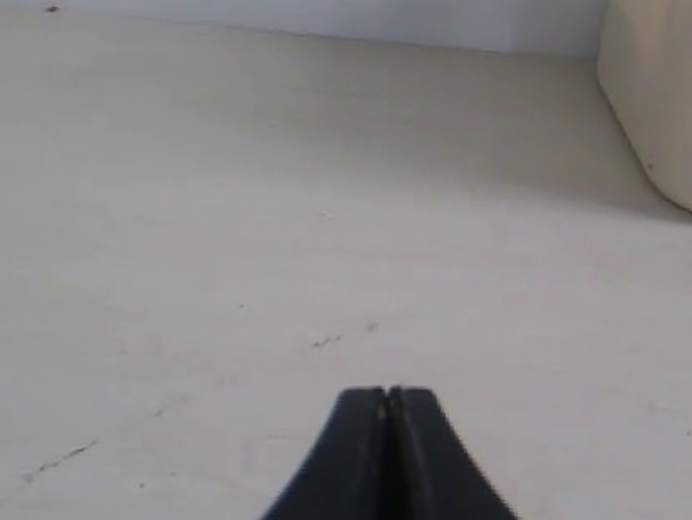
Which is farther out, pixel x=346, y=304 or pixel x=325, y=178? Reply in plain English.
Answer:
Probably pixel x=325, y=178.
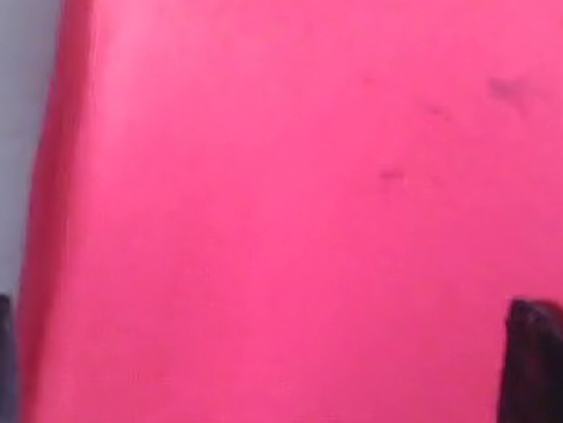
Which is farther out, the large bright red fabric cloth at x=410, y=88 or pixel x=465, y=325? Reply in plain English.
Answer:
Probably pixel x=465, y=325.
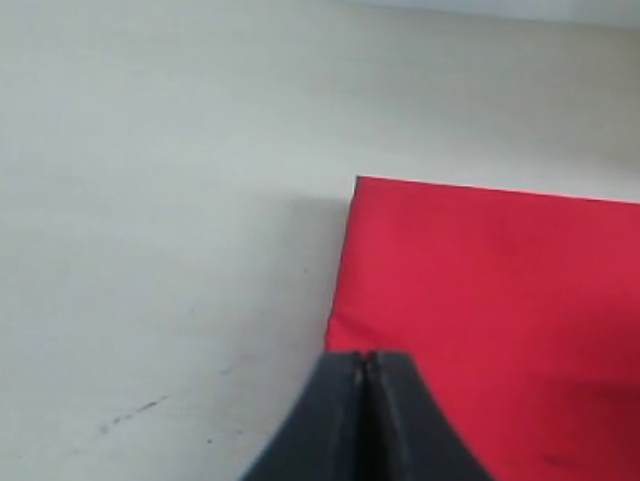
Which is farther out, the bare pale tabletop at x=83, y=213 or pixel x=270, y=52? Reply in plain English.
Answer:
Probably pixel x=270, y=52.
